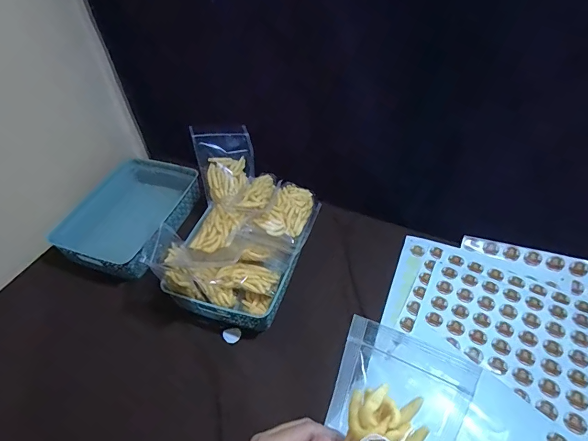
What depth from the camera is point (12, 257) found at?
0.870 meters

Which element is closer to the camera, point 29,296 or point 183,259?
point 183,259

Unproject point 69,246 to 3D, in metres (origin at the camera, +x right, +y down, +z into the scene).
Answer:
(-0.498, 0.057, 0.816)

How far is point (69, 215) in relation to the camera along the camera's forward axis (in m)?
0.856

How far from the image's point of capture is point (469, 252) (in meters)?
0.835

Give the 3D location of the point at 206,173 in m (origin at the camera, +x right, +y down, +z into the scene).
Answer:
(-0.205, -0.109, 0.871)

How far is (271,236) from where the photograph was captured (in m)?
0.747

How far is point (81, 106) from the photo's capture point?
761 mm

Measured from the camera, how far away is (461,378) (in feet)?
2.138

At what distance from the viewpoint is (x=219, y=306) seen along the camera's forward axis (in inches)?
27.67

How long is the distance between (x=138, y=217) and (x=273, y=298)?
1.346 ft

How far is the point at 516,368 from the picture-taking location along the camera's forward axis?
65.8 centimetres

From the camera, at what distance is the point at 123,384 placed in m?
0.736

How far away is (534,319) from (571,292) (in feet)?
0.381

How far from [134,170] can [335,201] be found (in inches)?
20.39

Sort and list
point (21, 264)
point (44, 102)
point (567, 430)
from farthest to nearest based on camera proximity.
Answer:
point (21, 264) > point (44, 102) > point (567, 430)

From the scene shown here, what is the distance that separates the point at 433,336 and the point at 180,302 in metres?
0.484

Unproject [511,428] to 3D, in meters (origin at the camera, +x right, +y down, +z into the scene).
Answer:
(0.337, 0.323, 0.599)

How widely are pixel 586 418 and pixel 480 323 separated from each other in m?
0.194

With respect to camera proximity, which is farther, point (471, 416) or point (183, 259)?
point (183, 259)

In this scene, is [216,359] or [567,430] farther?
[216,359]

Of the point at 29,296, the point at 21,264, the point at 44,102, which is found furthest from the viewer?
the point at 21,264

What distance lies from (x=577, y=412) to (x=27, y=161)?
3.513ft
